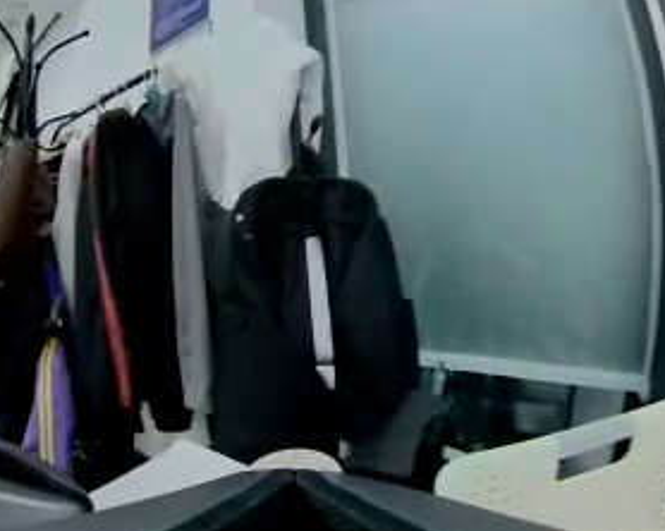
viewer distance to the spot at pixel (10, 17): 49.4 inches
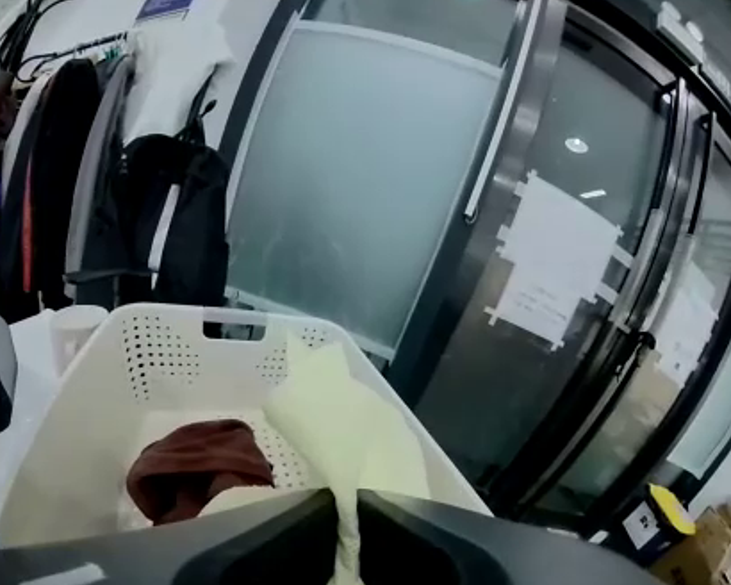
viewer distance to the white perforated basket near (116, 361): 7.7 inches
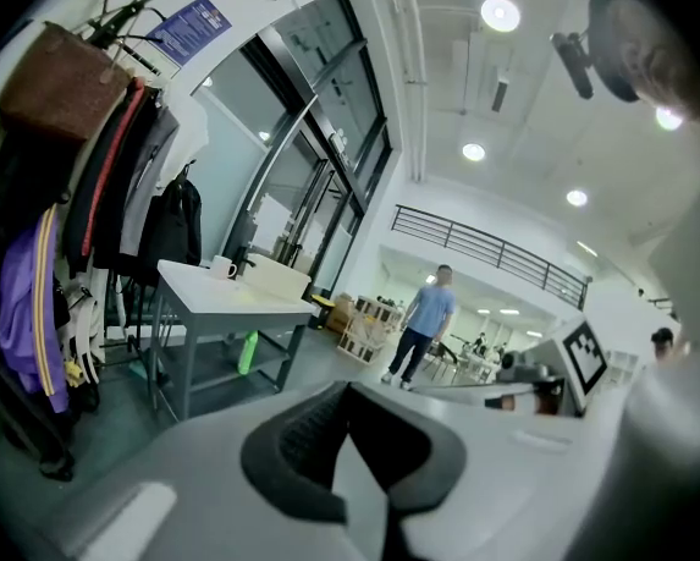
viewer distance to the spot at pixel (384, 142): 133.4 inches
